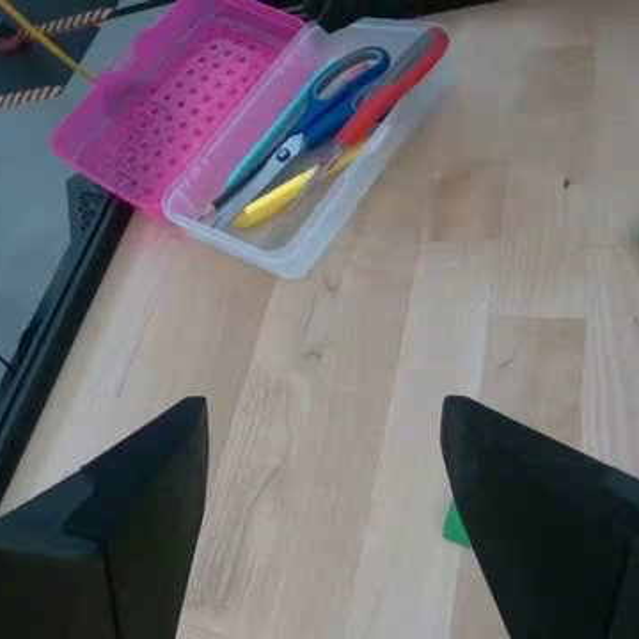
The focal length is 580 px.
[request] Rotate this image 180 degrees: would the yellow pen at column 281, row 196 then appear higher than the red handle at column 419, row 61?
[reply] yes
[request] Using screen coordinates where y increases downward, is the dy needed to move a cursor from the red handle at column 419, row 61 to the yellow pen at column 281, row 196 negative or positive?
[reply] positive
[request] Which half of the frame is the better place to drop a tool that must not touch the red handle at column 419, row 61, right or left?
[reply] left
